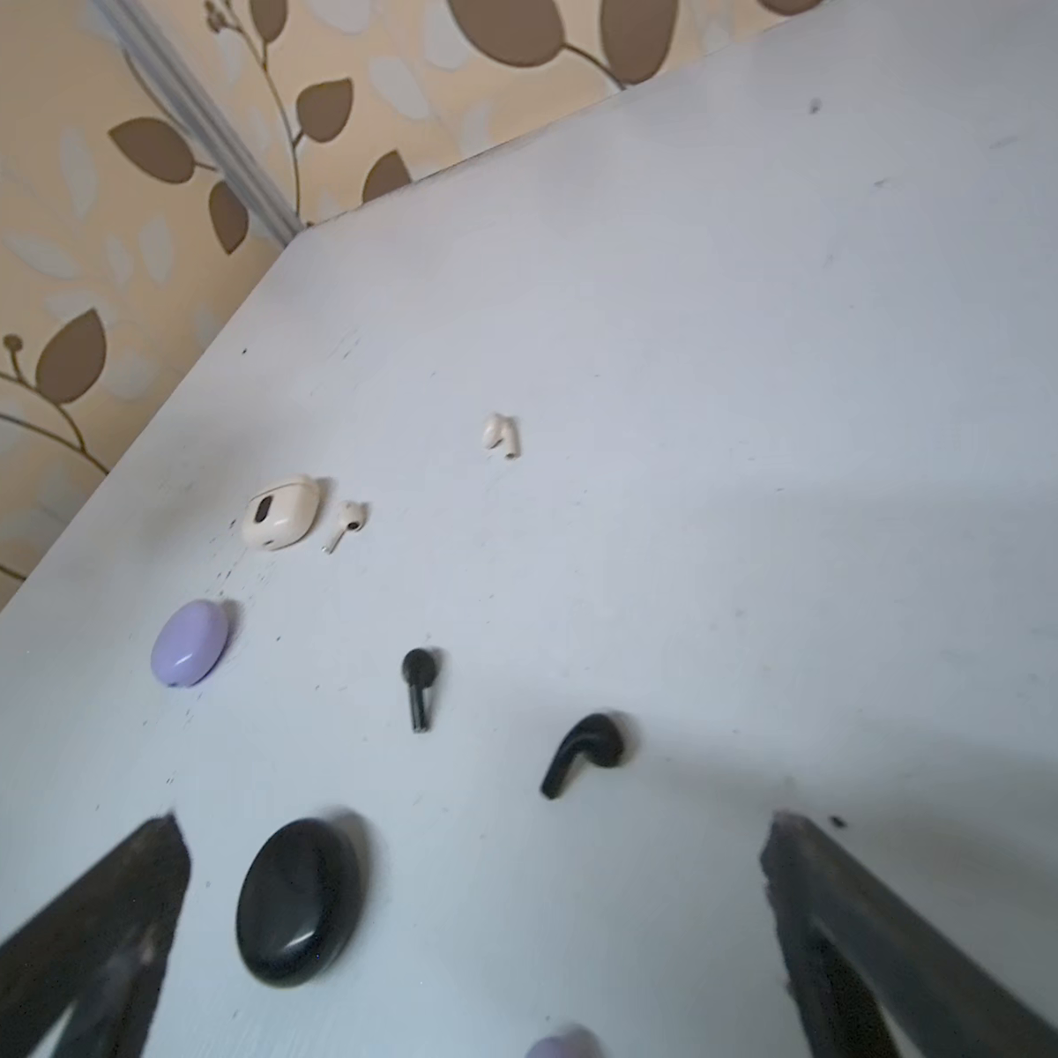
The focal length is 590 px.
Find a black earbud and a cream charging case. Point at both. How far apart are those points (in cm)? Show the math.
Black earbud: pixel (597, 740), depth ≈ 19.5 cm
Cream charging case: pixel (279, 516), depth ≈ 36.2 cm
Difference across the image ≈ 17.3 cm
Depth difference = 36.2 - 19.5 = 16.7 cm
Distance = sqrt(difference across the image^2 + depth difference^2) = sqrt(17.3^2 + 16.7^2) = 24.0 cm
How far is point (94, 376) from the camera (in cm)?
69.5
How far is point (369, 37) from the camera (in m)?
0.603
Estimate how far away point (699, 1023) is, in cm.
15.0
